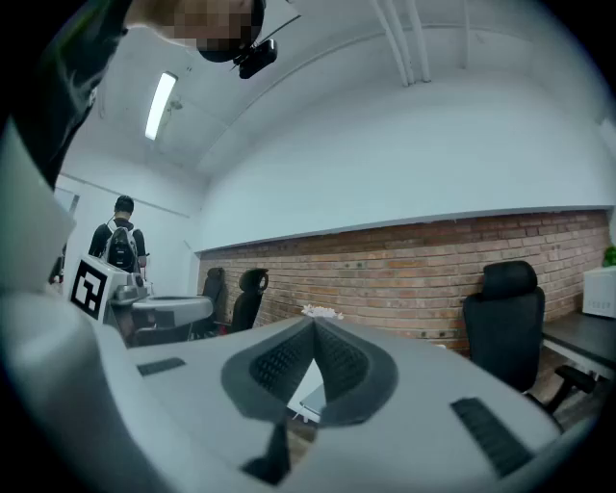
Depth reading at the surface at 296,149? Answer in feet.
4.3
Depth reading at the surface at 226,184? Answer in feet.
7.2
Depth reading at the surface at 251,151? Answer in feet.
6.4
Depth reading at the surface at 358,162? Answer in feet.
3.0
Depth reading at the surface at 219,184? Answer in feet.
7.9
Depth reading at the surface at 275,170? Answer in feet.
4.7
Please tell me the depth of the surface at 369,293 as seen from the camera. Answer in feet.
2.8
